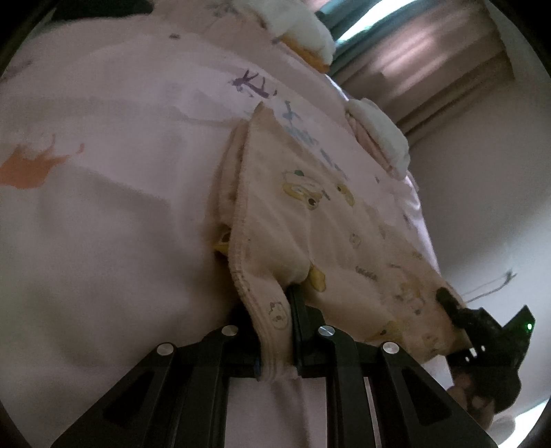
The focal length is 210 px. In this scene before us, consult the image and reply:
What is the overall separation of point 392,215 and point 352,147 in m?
0.183

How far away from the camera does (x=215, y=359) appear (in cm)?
6.1

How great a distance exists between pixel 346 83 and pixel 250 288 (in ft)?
4.588

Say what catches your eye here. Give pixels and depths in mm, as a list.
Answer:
- pink floral bedsheet [103, 206]: 67 mm
- small cream garment [327, 234]: 157 mm

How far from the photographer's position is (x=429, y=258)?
58.7 cm

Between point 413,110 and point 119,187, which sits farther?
point 413,110

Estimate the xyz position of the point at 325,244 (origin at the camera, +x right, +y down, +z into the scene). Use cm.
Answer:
(3.6, 0.6, 15.0)

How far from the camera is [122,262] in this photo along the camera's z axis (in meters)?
0.065

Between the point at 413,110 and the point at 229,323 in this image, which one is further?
the point at 413,110

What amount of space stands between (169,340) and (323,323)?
0.065 metres

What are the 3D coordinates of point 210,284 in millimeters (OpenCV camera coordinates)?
(-29, 21, 89)

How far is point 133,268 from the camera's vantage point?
67 mm

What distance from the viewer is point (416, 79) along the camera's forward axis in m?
0.899

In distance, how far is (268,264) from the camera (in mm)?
95

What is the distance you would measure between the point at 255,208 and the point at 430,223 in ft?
4.558

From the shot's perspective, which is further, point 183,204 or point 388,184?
point 388,184

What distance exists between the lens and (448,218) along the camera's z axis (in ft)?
3.186

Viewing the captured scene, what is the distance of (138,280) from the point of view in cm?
6.7
